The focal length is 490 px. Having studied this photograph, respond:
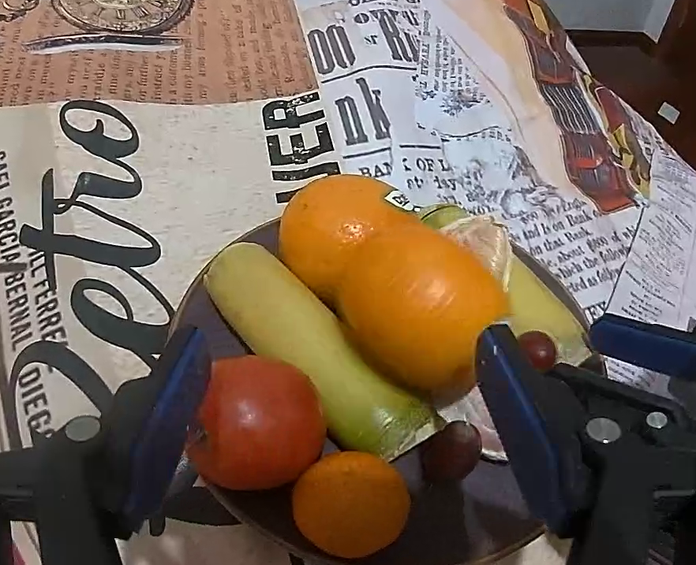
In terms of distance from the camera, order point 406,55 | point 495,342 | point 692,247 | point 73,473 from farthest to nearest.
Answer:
1. point 406,55
2. point 692,247
3. point 495,342
4. point 73,473

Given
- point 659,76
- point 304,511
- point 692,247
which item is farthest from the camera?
point 659,76

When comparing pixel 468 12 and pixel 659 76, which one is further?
pixel 659 76

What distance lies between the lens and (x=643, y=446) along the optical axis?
7.2 centimetres

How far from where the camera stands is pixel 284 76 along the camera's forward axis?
0.333 meters

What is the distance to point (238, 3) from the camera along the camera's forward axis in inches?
14.22

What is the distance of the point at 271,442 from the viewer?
5.55 inches

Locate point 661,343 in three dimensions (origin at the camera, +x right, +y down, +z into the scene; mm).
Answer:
(118, 27, 156)

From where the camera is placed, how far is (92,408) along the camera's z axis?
0.188m

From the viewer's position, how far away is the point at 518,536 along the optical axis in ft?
0.505

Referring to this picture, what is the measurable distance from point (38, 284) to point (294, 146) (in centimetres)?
18.1

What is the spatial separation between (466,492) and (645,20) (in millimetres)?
2321

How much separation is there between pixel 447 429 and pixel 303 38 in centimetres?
31.5

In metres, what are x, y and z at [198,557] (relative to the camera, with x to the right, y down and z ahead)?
(-0.057, 0.110, 0.162)

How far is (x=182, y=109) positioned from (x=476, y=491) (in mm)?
290

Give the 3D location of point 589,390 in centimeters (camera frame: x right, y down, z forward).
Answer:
(8.0, 3.9, 14.6)

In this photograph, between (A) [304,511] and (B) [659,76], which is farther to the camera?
(B) [659,76]

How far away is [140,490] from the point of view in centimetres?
7.2

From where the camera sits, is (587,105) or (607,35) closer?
(587,105)

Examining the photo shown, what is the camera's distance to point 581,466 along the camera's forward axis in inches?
2.85

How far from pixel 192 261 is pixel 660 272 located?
28.1 centimetres

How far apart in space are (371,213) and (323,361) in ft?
0.227

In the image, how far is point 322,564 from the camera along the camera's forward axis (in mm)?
142
